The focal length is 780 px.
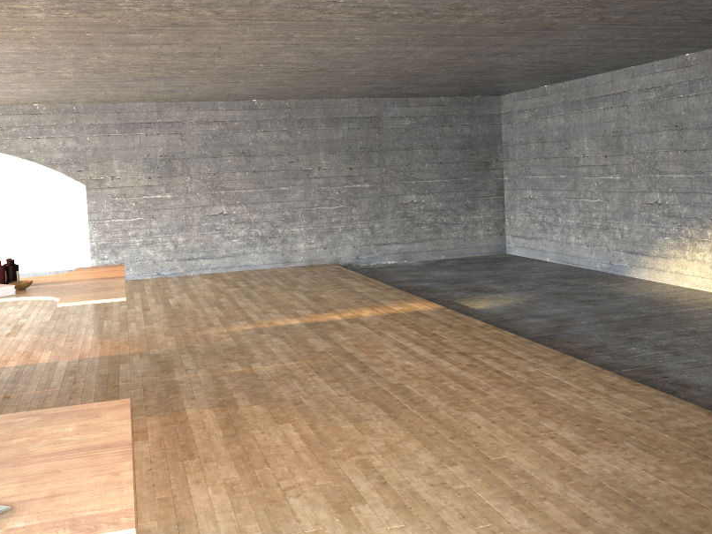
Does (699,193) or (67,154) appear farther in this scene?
(67,154)

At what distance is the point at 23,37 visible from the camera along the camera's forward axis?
18.8 feet

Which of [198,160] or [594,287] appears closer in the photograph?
[594,287]

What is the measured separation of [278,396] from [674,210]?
19.0 feet

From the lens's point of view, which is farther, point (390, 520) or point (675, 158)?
point (675, 158)

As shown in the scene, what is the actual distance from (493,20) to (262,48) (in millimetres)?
2041

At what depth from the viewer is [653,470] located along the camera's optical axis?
11.7ft

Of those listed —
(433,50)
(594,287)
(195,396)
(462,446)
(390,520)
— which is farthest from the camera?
(594,287)

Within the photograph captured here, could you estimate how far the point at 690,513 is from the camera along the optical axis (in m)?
3.14

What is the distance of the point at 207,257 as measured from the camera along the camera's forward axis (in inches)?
453

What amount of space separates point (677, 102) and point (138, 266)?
7.45 meters

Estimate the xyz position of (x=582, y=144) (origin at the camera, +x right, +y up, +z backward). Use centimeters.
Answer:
(308, 167, -1047)

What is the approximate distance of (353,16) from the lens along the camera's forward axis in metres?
5.47

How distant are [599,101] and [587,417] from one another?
21.9 ft

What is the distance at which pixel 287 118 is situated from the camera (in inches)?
457

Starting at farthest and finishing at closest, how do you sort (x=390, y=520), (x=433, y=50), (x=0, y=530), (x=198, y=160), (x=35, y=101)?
(x=198, y=160) → (x=35, y=101) → (x=433, y=50) → (x=390, y=520) → (x=0, y=530)

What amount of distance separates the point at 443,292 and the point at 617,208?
260cm

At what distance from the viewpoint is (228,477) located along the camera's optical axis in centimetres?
376

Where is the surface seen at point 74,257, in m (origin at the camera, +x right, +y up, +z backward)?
(-4.04, 0.15, -11.28)

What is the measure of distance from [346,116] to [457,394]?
25.2ft

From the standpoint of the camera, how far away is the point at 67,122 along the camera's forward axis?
1075 centimetres

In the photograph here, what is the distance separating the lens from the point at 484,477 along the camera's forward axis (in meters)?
3.59

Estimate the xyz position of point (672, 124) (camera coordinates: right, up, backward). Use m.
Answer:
(3.60, 1.62, -8.71)
